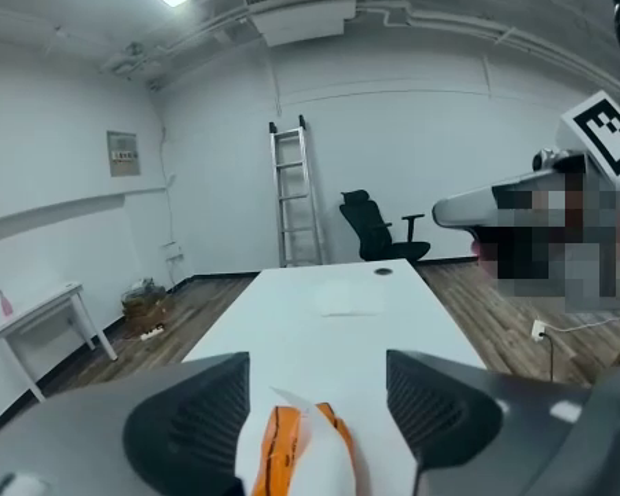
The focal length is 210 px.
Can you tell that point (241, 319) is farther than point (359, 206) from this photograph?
No

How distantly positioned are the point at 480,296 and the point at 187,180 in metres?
3.389

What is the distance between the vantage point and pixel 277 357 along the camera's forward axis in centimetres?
37.0

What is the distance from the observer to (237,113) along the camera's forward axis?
6.710 feet

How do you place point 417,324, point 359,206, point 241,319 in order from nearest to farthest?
point 417,324 → point 241,319 → point 359,206

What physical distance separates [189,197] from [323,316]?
2592 mm

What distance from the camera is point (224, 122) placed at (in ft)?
6.854

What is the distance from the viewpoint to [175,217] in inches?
97.97

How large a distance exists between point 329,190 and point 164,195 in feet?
6.856

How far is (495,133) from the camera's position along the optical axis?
5.490ft

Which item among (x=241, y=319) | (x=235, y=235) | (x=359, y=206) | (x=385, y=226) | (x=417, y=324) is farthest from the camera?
(x=235, y=235)

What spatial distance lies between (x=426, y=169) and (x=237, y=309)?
224.4 cm

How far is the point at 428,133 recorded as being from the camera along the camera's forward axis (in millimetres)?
1838

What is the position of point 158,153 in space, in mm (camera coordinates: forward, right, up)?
(2204, -1933, 1222)

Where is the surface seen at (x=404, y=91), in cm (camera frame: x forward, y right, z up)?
(174.8, 96.9, 164.6)

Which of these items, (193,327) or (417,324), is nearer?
(417,324)

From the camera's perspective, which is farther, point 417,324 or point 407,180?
point 407,180

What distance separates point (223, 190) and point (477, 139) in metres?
2.948

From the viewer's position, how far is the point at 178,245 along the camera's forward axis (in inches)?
99.50

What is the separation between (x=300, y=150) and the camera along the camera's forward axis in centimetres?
208.7

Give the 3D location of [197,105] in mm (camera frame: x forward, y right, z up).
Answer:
(2057, -1363, 1727)

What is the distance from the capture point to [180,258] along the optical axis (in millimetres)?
2585

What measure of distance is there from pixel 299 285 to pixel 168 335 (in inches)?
63.73
